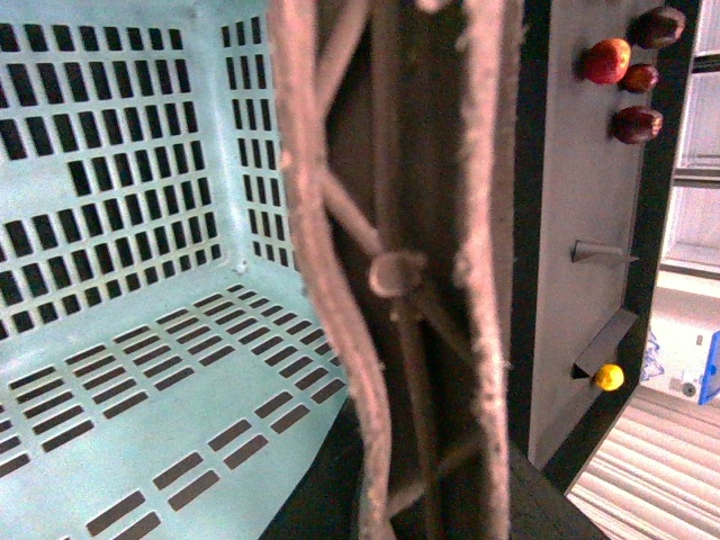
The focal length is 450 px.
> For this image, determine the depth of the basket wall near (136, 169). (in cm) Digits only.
28.9
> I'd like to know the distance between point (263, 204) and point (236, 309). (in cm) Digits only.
8.1
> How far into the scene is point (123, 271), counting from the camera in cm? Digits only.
30.2
